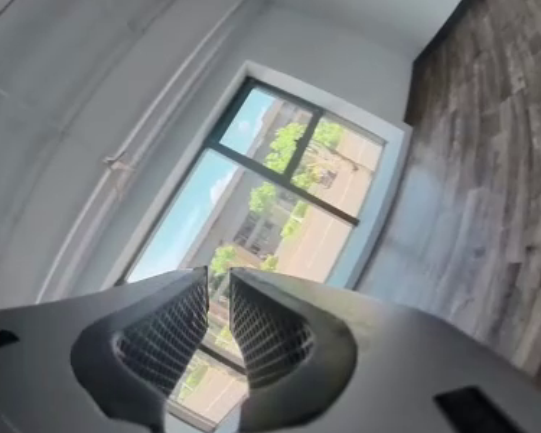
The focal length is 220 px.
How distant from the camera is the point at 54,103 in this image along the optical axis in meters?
1.180

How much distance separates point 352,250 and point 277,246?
24.48 inches

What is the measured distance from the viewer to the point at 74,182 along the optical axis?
1347 mm

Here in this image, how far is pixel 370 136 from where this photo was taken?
82.05 inches

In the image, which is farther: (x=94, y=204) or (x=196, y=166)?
(x=196, y=166)

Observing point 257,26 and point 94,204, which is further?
point 257,26

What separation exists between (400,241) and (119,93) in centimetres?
256.1

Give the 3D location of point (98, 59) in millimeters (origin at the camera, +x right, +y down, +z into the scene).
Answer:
(-1667, -1512, 1337)

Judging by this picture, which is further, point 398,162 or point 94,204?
point 398,162

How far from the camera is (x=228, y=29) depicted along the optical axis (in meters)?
1.434

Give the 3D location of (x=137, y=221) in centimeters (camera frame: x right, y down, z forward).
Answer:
(-101.3, 8.0, 150.4)

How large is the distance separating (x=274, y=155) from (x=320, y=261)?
105.4 cm

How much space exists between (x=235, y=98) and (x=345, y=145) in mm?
1197

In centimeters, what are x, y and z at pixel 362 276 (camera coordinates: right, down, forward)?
(68.1, 45.0, 165.1)

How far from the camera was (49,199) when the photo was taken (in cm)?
130.9

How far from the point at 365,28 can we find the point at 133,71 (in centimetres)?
244.7

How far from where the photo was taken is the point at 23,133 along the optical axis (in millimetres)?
1050

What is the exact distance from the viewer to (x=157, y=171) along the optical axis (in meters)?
1.542

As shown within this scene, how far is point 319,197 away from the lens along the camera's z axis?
81.62 inches

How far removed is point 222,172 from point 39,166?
1.820 meters

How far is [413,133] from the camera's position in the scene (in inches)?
68.94
